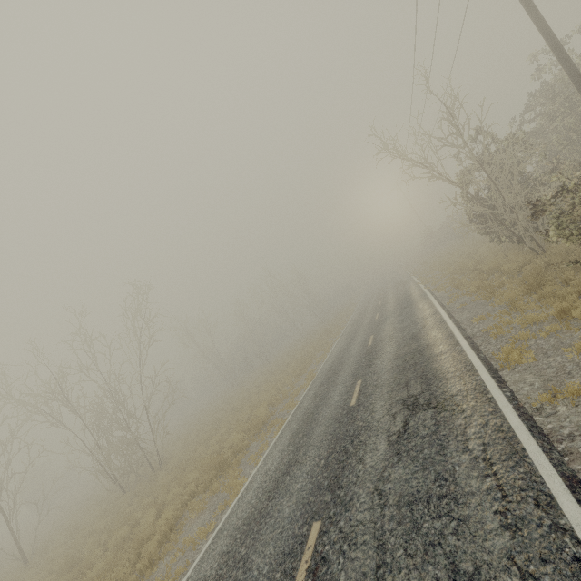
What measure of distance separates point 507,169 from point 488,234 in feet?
14.8

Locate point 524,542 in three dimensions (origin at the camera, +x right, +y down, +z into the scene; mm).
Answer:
(2501, 2695, 3107)

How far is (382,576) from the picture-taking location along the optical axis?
11.8ft

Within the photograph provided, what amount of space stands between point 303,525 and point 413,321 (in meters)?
10.4

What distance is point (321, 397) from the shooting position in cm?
1166

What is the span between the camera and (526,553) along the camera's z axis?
3006 mm

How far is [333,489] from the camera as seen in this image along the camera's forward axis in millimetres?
5730

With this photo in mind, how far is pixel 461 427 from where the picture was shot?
5273mm

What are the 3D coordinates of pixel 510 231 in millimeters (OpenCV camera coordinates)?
(9070, -2450, 11969)

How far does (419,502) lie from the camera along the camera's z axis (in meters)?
4.29

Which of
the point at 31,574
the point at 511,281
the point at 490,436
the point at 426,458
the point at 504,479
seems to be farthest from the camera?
the point at 31,574

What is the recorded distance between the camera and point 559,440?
4.09 meters

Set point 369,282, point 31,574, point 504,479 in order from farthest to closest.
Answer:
point 369,282, point 31,574, point 504,479

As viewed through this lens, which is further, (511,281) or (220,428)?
(220,428)

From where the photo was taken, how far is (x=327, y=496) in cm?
567

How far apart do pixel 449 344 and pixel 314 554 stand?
22.3ft

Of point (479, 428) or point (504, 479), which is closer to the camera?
point (504, 479)

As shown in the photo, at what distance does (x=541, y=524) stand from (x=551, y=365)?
3.58 meters

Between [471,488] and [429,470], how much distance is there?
78 cm

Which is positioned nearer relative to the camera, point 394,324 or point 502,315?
point 502,315

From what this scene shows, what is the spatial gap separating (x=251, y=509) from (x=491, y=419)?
5.80 metres

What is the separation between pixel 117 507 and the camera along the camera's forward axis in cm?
1561
